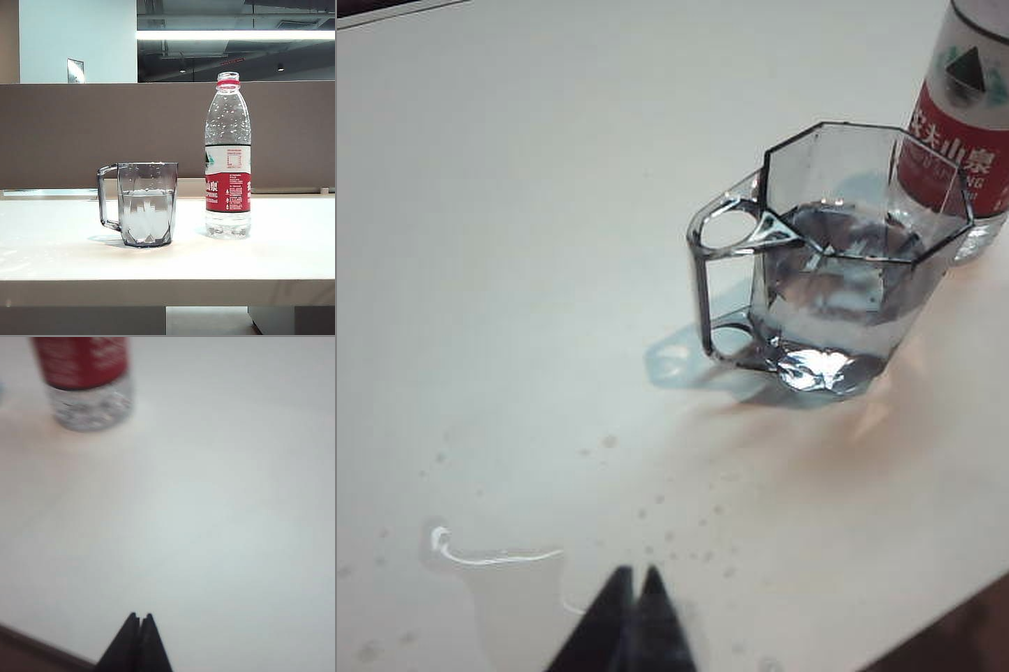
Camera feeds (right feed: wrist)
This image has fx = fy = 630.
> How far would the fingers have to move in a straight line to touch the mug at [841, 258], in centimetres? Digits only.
15.7
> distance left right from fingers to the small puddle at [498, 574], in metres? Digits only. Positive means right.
-0.071
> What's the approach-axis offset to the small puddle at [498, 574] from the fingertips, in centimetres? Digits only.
11.0
